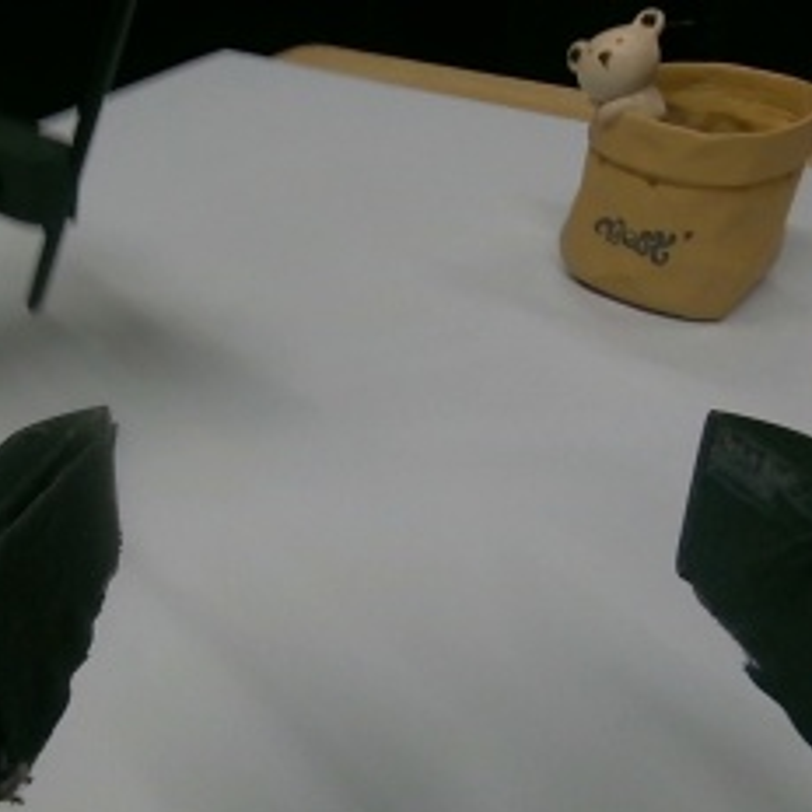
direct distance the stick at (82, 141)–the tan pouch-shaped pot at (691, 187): 0.21 metres
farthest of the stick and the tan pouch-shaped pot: the tan pouch-shaped pot
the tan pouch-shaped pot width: 0.07 metres
